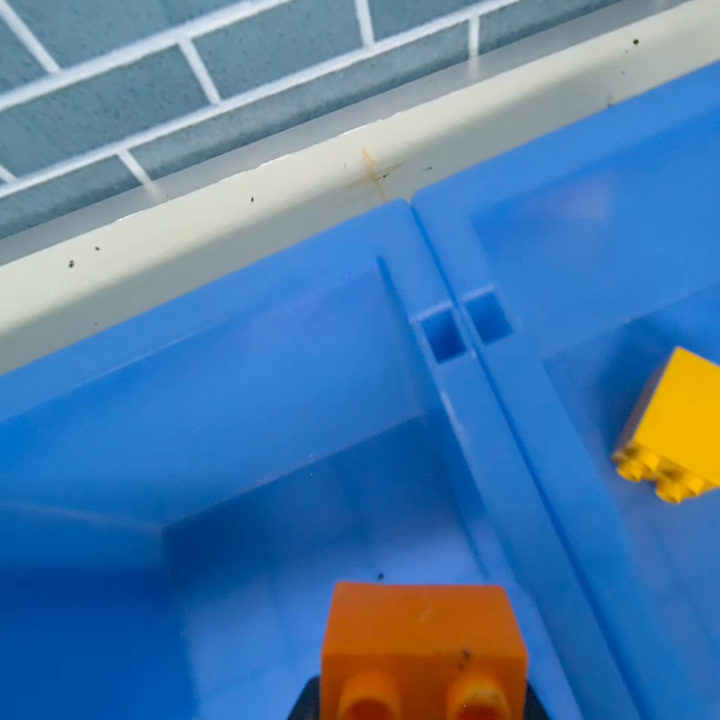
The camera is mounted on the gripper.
**Question:** left/right + up/down from the gripper axis to the yellow brick at x=692, y=415
**Answer:** right: 95 mm, up: 10 mm

**Question:** The gripper should point straight at the orange brick at x=423, y=659. How far must it move in each in-plane direction?
**Answer:** right: 1 mm, up: 24 mm

**Question:** Estimate how much forward motion is left before the fingertips draw level with the yellow brick at x=692, y=415.
**Answer:** 84 mm

